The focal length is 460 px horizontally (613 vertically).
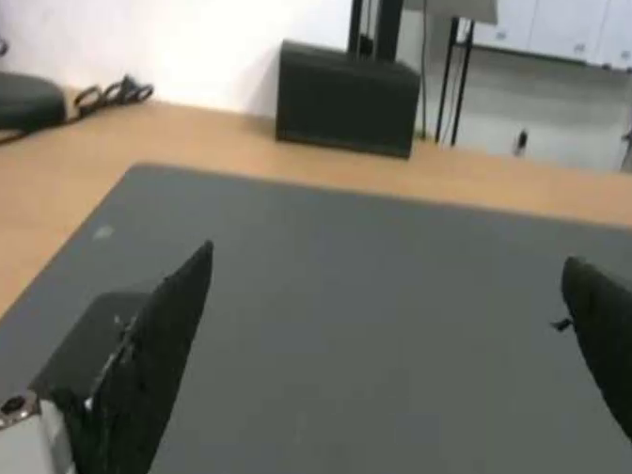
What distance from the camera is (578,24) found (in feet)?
8.751

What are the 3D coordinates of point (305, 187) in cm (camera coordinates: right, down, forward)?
(-1.1, -4.2, 52.7)

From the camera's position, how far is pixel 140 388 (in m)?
0.094

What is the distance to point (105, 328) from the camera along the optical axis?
0.094m

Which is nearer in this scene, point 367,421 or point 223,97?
point 367,421

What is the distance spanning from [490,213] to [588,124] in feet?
9.946

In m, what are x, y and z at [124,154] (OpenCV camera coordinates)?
(-0.219, -0.070, 0.544)

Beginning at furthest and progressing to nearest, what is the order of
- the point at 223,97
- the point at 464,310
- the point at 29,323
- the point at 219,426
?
the point at 223,97, the point at 464,310, the point at 29,323, the point at 219,426

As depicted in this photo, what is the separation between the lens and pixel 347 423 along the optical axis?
0.253 m

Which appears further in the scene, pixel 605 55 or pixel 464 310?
pixel 605 55

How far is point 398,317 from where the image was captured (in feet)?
1.116

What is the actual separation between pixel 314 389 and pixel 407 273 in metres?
0.157

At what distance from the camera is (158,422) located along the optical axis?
0.331ft

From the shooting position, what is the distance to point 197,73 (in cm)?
76.4

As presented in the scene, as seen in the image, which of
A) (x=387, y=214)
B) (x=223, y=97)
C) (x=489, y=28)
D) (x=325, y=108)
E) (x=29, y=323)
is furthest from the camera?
(x=489, y=28)

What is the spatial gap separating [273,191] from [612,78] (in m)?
3.241

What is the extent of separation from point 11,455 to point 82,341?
2.2 centimetres

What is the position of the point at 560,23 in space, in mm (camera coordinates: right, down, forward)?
(1465, -960, 2661)

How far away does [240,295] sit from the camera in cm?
33.8

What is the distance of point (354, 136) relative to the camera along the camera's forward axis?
0.672 m

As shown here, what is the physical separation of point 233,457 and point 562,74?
10.757 feet

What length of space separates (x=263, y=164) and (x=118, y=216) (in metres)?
0.210
